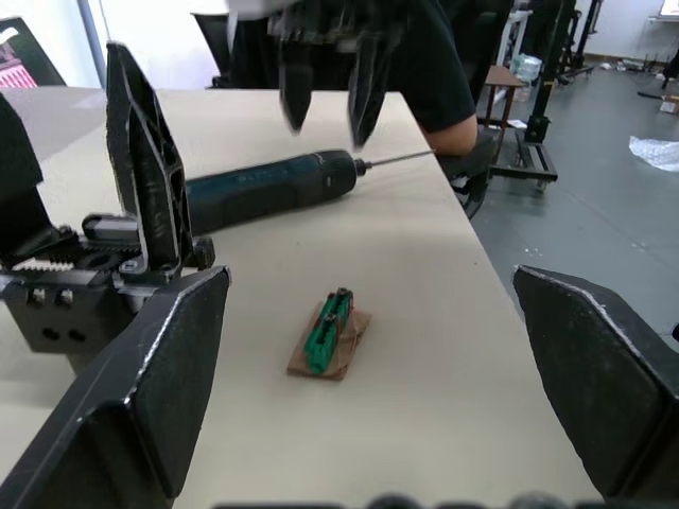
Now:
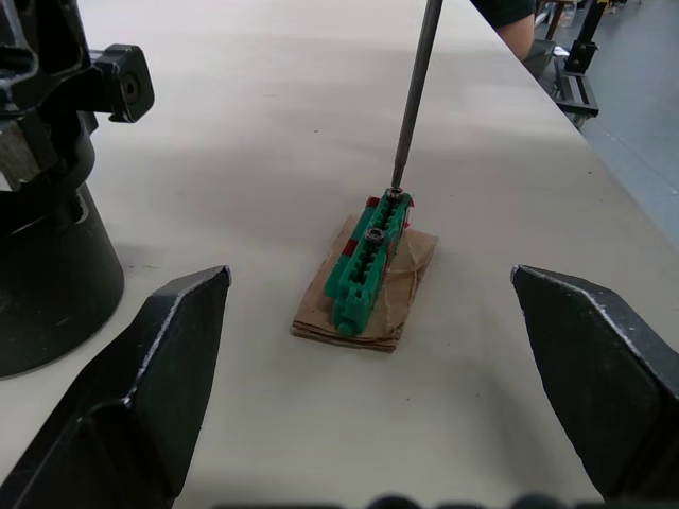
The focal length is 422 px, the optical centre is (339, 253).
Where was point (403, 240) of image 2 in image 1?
[350, 317]
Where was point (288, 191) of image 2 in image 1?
[280, 288]
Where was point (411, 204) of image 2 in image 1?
[351, 297]
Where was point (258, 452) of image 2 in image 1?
[270, 432]
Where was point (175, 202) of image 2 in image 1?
hidden
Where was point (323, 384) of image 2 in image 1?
[303, 400]
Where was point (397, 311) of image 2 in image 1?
[344, 358]
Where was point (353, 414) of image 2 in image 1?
[319, 413]
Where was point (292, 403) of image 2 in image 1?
[287, 410]
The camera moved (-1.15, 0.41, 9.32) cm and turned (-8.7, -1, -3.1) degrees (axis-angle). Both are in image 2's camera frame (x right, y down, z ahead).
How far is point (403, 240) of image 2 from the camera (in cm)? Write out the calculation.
Same point in image 1: (350, 317)
Lens distortion: small
Without the rotation = (350, 317) rotated by (8.7, 1, 3.1) degrees = (356, 253)
Parallax in x = 356 - 403 = -47 px
Pixels from centre = 356 - 339 = 17 px
Depth = (focal length · move right - pixels from centre · move ahead) / parallax = (422 · (-1.15) - 17 · 9.32) / (-47) = (-485.3 - 158.44) / (-47) = -643.74 / (-47) = 13.7 cm
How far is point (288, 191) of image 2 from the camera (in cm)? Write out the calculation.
Same point in image 1: (280, 288)
Lens distortion: small
Without the rotation = (280, 288) rotated by (8.7, 1, 3.1) degrees = (287, 221)
Parallax in y = 221 - 191 = 30 px
Pixels from centre = 221 - 253 = -32 px
Depth = (focal length · move down - pixels from centre · move ahead) / parallax = (422 · 0.41 - (-32) · 9.32) / 30 = (173.02 - (-298.24)) / 30 = 471.26 / 30 = 15.7 cm
